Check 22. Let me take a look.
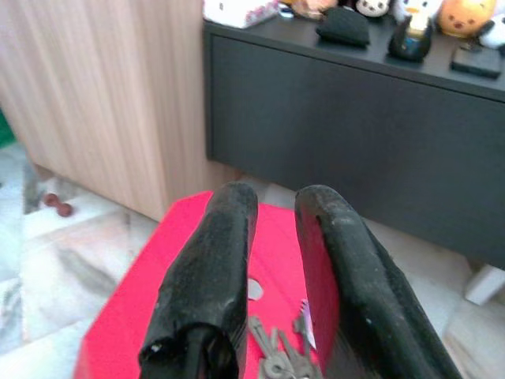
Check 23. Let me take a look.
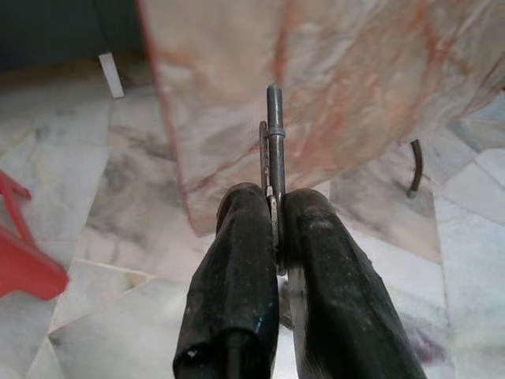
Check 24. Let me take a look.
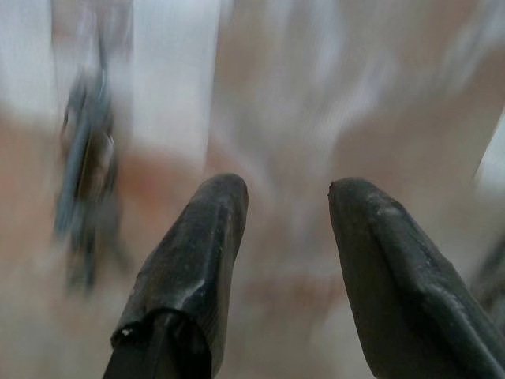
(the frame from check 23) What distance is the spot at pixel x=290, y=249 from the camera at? around 7.7cm
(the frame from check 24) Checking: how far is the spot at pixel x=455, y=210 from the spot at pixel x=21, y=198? around 20.5cm
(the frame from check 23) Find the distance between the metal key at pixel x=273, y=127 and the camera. around 10.6cm
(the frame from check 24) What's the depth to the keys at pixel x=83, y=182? around 14.8cm
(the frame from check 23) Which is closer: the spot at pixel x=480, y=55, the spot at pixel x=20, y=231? the spot at pixel x=480, y=55
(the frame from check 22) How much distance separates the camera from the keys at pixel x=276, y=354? around 26.8cm
